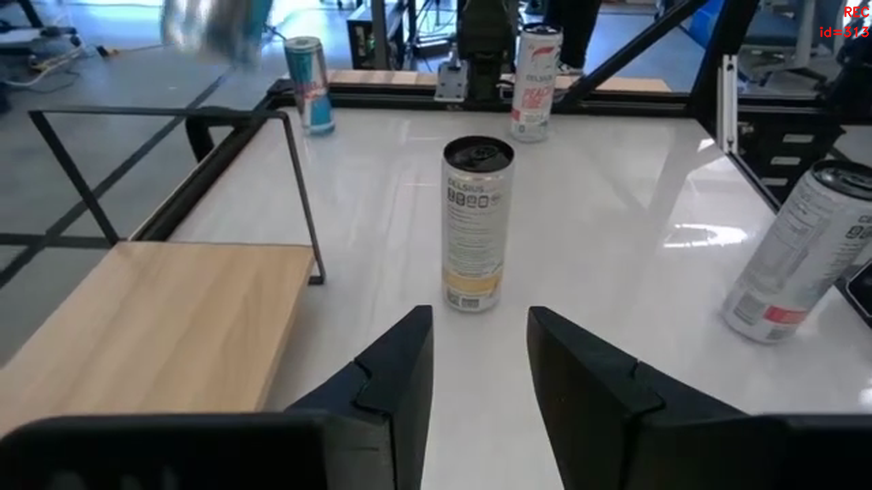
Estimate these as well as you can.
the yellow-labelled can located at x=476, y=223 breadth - 5.3 centimetres
